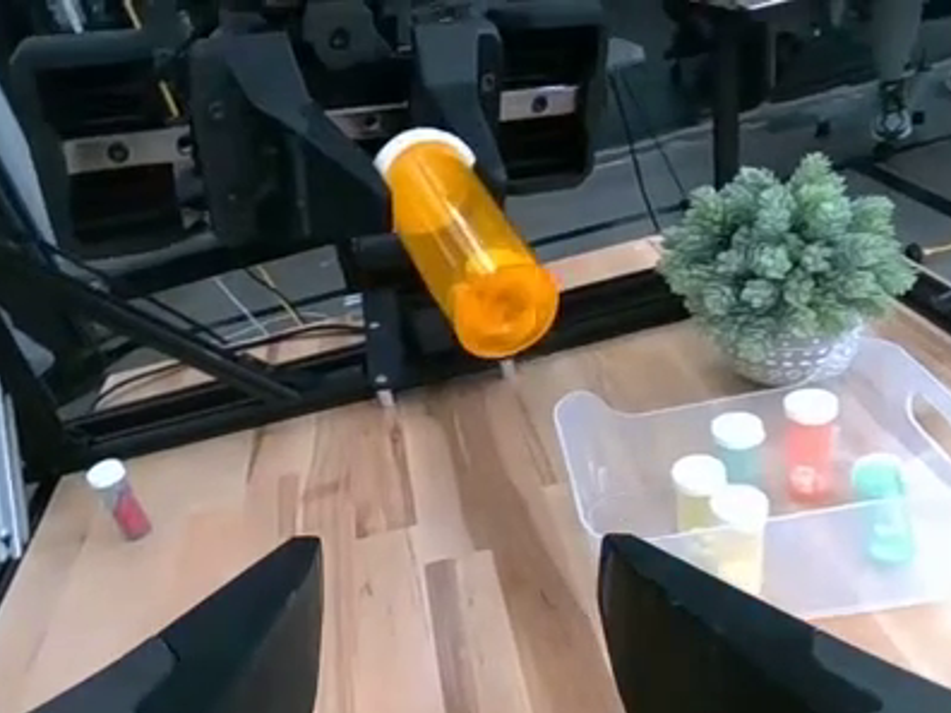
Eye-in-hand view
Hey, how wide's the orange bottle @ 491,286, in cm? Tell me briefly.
The estimated width of the orange bottle @ 491,286 is 2.2 centimetres.
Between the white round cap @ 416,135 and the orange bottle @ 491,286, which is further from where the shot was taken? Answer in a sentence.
Checking the orange bottle @ 491,286 against the white round cap @ 416,135, the farther from the camera turns out to be the white round cap.
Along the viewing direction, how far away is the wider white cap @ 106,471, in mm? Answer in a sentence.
The wider white cap @ 106,471 appears at a camera distance of 567 millimetres.
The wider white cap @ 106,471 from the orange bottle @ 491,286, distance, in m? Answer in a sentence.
From the wider white cap @ 106,471 to the orange bottle @ 491,286 it is 0.474 metres.
